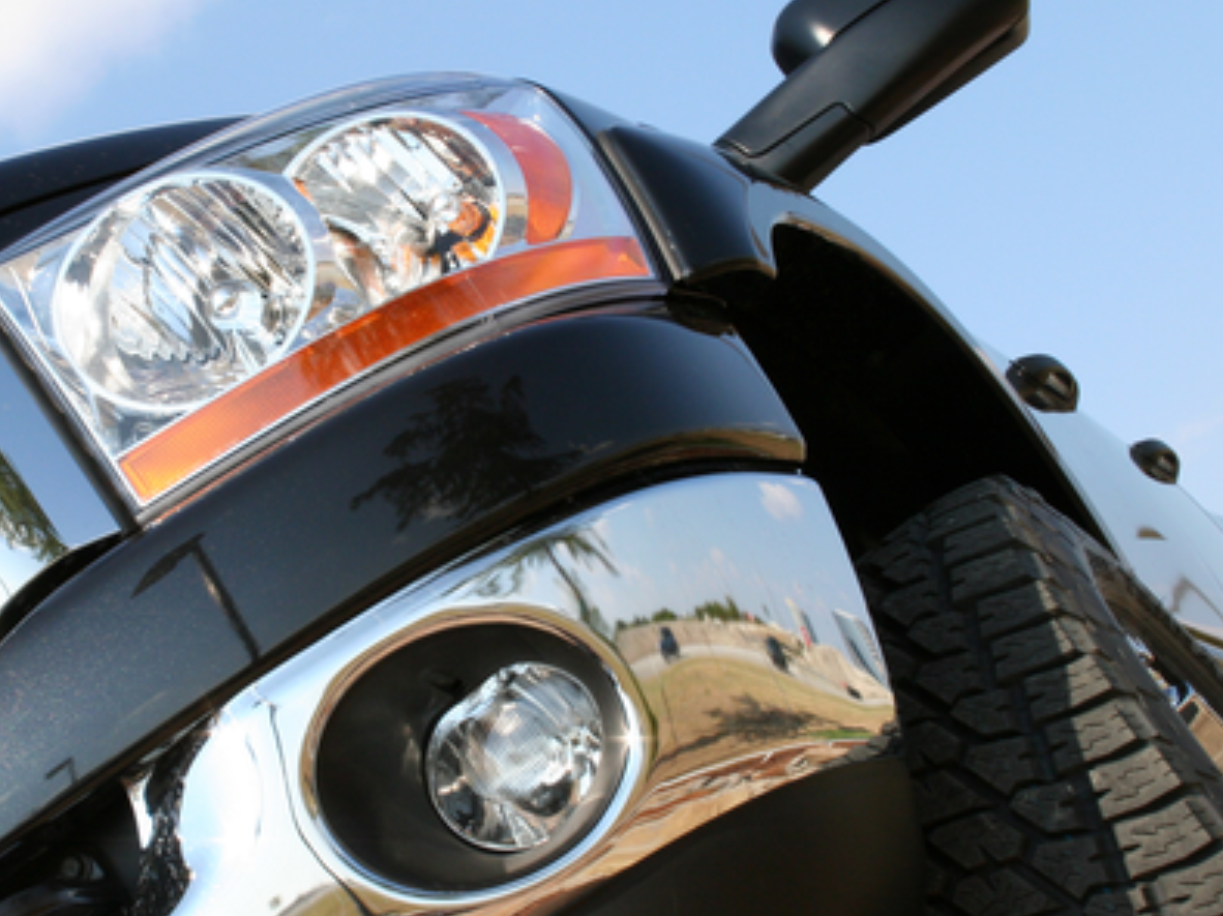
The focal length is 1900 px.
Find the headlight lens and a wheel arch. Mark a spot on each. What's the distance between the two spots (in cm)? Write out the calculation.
Headlight lens: pixel (305, 265), depth ≈ 123.3 cm
Wheel arch: pixel (836, 340), depth ≈ 179.8 cm
Difference in the image plane ≈ 47.2 cm
Depth difference = 179.8 − 123.3 = 56.5 cm
Distance = √(difference in the image plane² + depth difference²) = √(47.2² + 56.5²) = 73.6 cm
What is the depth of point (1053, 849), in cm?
130.5
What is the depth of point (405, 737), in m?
1.124
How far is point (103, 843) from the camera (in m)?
1.189
